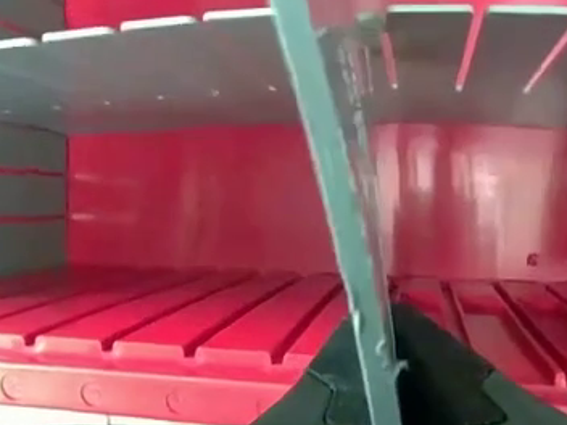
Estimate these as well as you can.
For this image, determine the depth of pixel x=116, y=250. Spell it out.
Three hundred twenty-five millimetres.

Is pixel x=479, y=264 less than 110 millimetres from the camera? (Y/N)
N.

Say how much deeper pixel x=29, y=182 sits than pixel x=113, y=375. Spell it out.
One hundred thirty-five millimetres.

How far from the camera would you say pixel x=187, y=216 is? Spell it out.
Three hundred twelve millimetres.

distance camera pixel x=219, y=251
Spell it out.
Three hundred seven millimetres.

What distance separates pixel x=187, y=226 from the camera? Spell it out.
Three hundred twelve millimetres.

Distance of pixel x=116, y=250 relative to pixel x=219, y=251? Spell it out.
Sixty-six millimetres.

